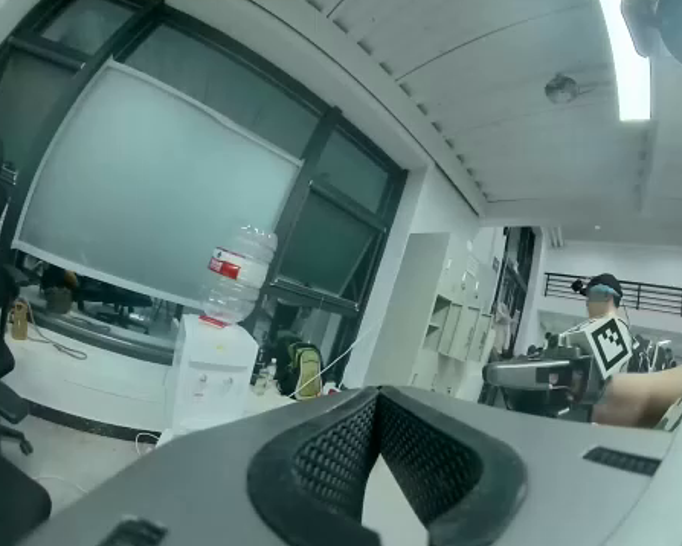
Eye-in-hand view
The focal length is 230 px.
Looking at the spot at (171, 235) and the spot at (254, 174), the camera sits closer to the spot at (171, 235).
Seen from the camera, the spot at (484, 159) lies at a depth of 1.9 metres.
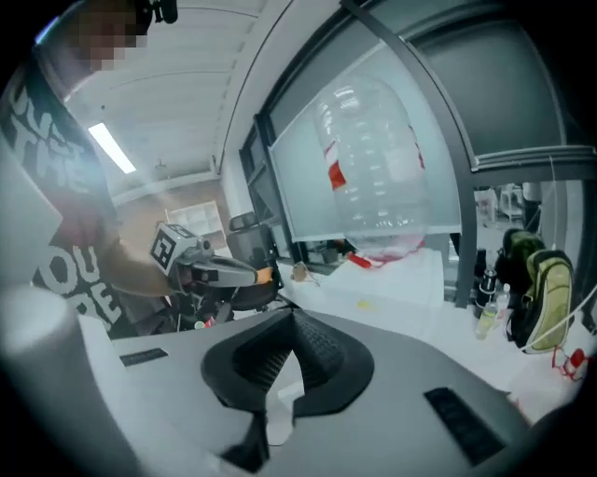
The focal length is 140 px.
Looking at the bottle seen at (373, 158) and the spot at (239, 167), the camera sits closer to the bottle seen at (373, 158).
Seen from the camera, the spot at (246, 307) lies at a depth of 1.1 metres.
